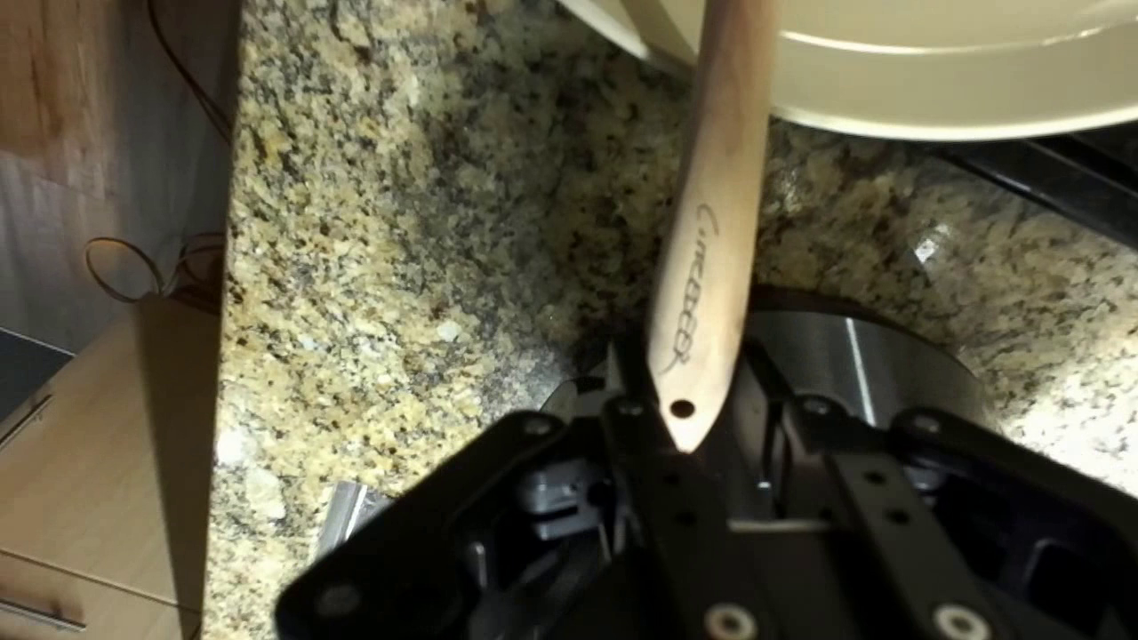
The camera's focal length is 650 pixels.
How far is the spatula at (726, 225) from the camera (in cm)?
14.9
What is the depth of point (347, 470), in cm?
48.0
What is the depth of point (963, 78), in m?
0.165
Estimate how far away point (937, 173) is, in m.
0.283
